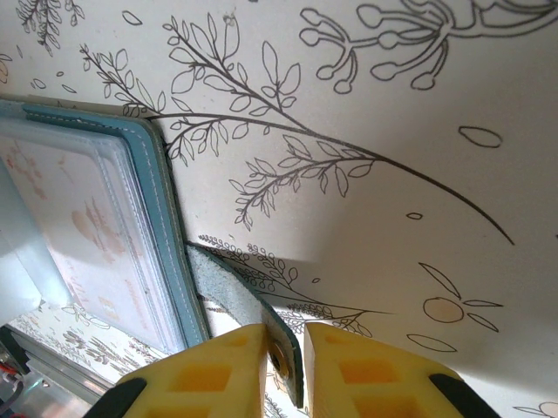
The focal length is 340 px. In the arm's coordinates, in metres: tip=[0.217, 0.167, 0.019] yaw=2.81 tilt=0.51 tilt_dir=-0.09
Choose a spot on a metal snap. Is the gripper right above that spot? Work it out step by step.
Metal snap: pixel (277, 353)
Spot straight below the gripper: (285, 338)
Error right in the picture ≈ -0.002 m
Error up in the picture ≈ -0.005 m
Picture right, in the arm's axes = (cos(yaw), sin(yaw)) = (cos(2.81), sin(2.81)) = (-0.946, 0.326)
Picture up, in the arm's axes = (-sin(yaw), cos(yaw)) = (-0.326, -0.946)
Move = error right × picture right + error up × picture up = -0.002 × (-0.946, 0.326) + (-0.005) × (-0.326, -0.946) = (0.004, 0.004) m
New position = tip + move = (0.217, 0.167) + (0.004, 0.004) = (0.221, 0.171) m
Length of the move = √(0.004² + 0.004²) = 0.006 m
Lined up (within 0.02 m)? 0.006 < 0.02, so yes
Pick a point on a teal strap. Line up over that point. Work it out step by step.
Teal strap: pixel (232, 288)
Spot straight below the gripper: (285, 338)
Error right in the picture ≈ -0.023 m
Error up in the picture ≈ 0.002 m
Picture right, in the arm's axes = (cos(yaw), sin(yaw)) = (cos(2.81), sin(2.81)) = (-0.946, 0.326)
Picture up, in the arm's axes = (-sin(yaw), cos(yaw)) = (-0.326, -0.946)
Move = error right × picture right + error up × picture up = -0.023 × (-0.946, 0.326) + 0.002 × (-0.326, -0.946) = (0.021, -0.009) m
New position = tip + move = (0.217, 0.167) + (0.021, -0.009) = (0.238, 0.158) m
Length of the move = √(0.021² + (-0.009)²) = 0.023 m
Lined up before the move (within 0.02 m)? 0.023 ≥ 0.02, so no
